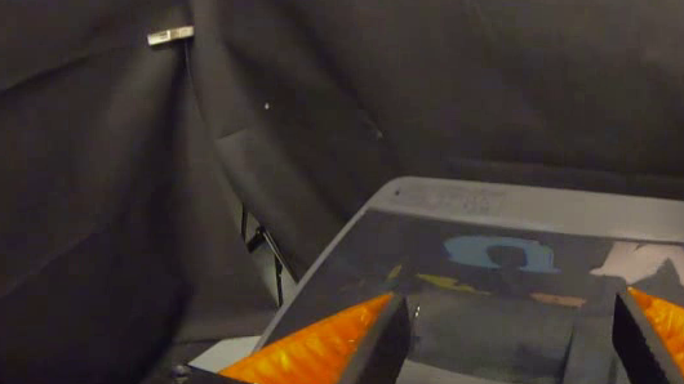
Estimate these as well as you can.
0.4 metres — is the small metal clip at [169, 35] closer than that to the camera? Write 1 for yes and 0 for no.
0

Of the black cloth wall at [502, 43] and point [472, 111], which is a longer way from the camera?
point [472, 111]

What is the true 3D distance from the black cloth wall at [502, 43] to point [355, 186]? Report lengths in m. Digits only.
0.49

